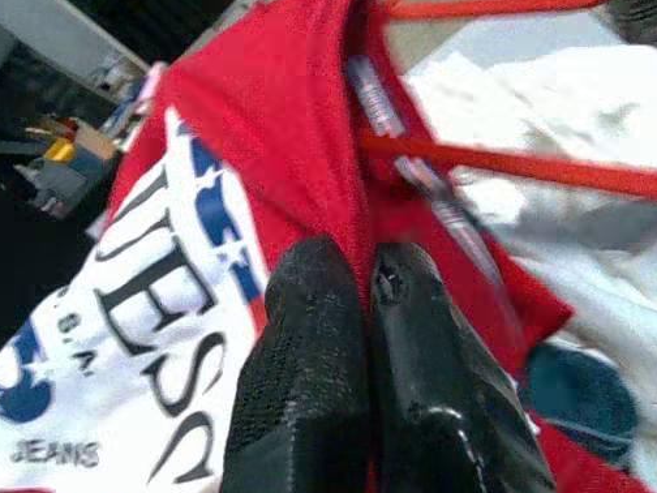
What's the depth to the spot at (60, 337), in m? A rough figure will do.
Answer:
~0.18 meters
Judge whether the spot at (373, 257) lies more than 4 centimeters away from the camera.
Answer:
Yep
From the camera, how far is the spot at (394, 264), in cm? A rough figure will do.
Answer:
~8 centimeters
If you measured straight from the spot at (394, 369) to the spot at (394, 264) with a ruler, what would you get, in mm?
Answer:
~19 millimeters
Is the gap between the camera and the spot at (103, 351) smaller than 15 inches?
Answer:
Yep
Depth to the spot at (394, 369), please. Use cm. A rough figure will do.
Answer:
~6 centimeters
